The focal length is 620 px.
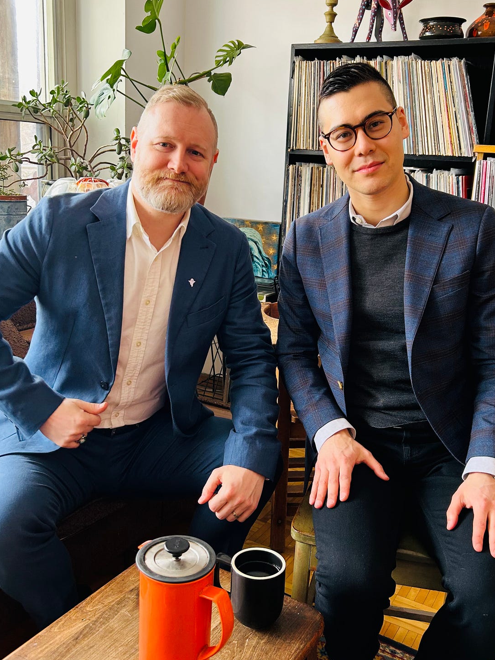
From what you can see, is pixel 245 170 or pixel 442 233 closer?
pixel 442 233

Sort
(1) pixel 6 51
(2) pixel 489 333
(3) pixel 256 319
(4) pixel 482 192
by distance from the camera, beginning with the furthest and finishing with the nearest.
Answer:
(1) pixel 6 51, (4) pixel 482 192, (3) pixel 256 319, (2) pixel 489 333

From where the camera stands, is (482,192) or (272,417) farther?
(482,192)

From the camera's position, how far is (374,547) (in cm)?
125

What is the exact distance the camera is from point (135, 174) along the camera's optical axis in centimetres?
154

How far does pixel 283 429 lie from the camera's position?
70.6 inches

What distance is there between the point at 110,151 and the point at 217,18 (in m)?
0.86

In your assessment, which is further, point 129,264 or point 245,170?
point 245,170

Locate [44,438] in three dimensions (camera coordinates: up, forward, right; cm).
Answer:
(-25, 144, -47)

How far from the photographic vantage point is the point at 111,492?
156 cm

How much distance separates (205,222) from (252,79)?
1.64 metres

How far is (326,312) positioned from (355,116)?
456 mm

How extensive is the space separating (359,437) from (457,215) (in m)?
0.56

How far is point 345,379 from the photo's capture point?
1.44 m

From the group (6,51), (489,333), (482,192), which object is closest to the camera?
(489,333)

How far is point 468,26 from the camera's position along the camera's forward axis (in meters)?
2.36

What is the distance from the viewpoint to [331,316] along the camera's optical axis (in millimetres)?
1478

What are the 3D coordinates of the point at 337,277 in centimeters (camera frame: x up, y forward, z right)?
(12, 145, 21)

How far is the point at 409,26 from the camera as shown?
99.3 inches

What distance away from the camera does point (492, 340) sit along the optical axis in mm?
1382

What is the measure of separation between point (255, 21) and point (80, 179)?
3.92 feet

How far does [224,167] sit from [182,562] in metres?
2.57

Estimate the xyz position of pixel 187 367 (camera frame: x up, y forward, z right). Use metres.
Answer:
(-0.09, 1.58, -0.15)
